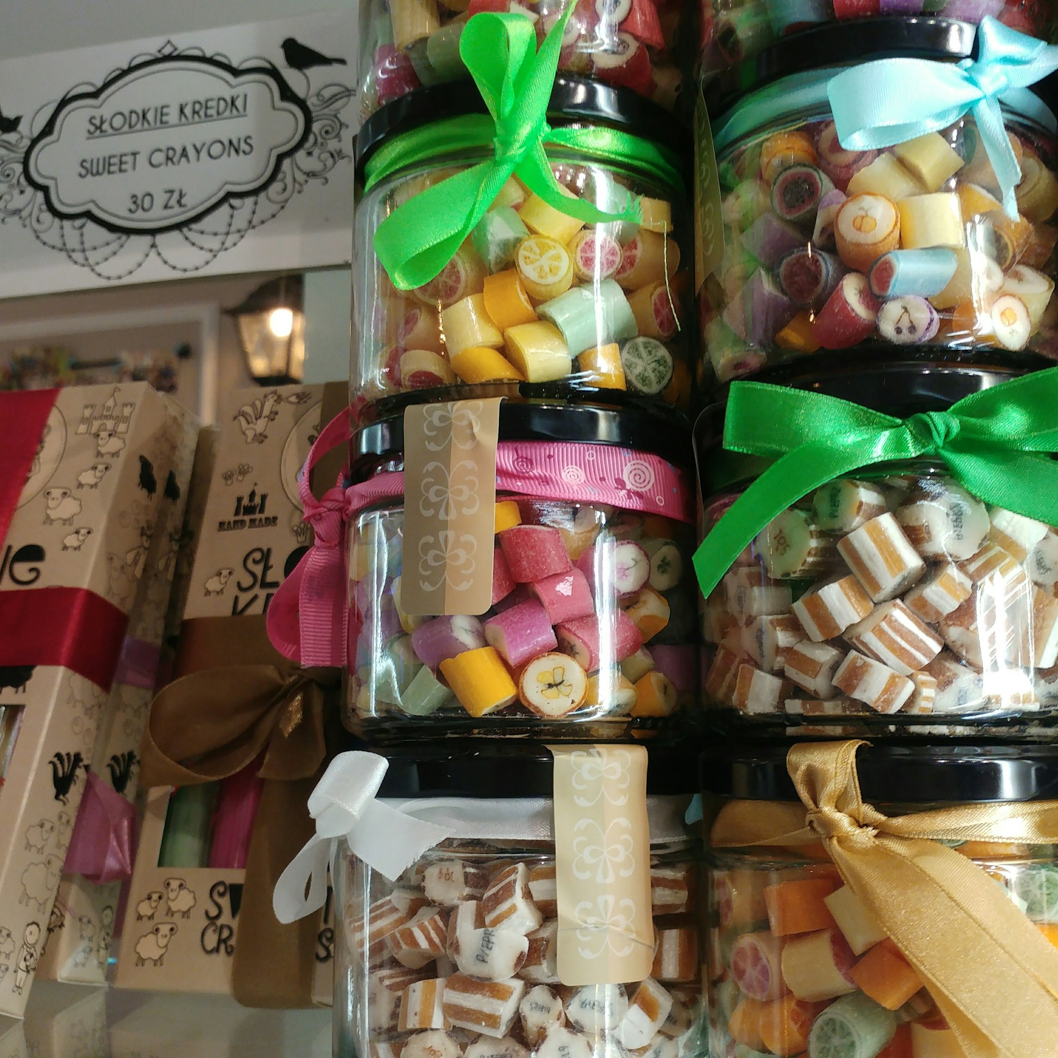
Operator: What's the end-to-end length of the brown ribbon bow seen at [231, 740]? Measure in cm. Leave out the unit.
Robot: 11.0
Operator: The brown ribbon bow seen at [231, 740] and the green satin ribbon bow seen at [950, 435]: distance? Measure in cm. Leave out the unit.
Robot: 21.9
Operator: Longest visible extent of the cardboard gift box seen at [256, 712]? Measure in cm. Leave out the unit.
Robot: 17.2
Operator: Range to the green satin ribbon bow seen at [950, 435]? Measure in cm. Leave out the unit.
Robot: 28.0
